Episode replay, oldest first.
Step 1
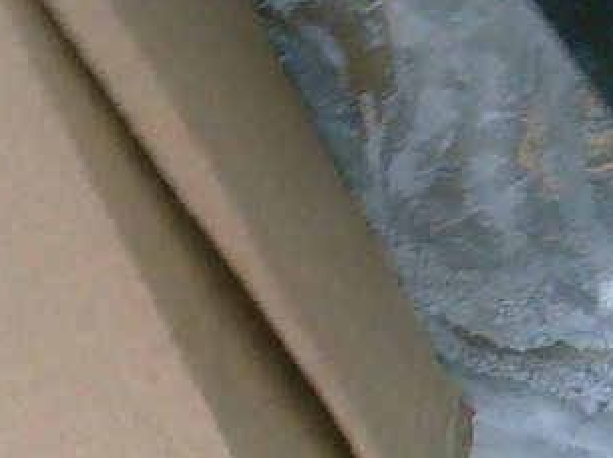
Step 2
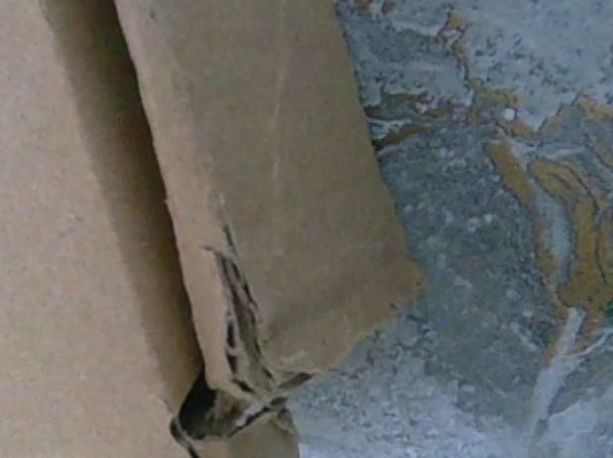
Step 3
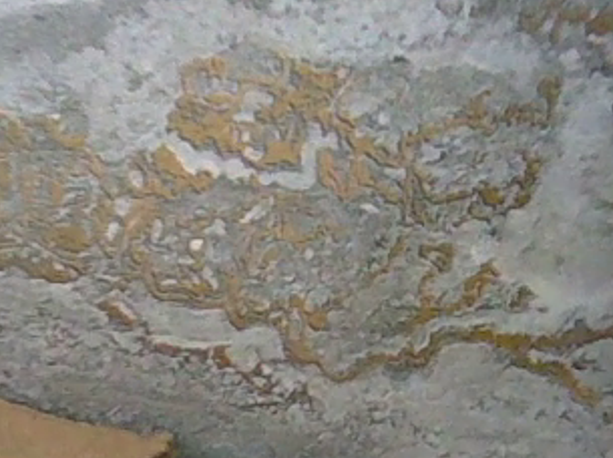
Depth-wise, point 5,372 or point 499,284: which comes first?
point 499,284
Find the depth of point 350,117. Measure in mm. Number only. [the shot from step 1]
169
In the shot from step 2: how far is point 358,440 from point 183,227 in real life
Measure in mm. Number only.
77
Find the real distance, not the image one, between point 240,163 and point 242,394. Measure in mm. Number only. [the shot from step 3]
35
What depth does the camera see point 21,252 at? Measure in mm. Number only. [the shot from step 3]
122
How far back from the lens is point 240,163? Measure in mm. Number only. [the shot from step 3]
108
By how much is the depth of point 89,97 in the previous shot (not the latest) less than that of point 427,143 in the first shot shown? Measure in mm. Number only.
87
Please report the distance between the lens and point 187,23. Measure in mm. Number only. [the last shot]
106
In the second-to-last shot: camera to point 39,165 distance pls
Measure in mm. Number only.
85
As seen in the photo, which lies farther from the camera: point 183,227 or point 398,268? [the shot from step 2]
point 398,268
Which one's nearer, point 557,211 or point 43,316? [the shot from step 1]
point 43,316
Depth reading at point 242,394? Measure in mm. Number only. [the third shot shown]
117
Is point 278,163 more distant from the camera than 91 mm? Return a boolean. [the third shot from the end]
True
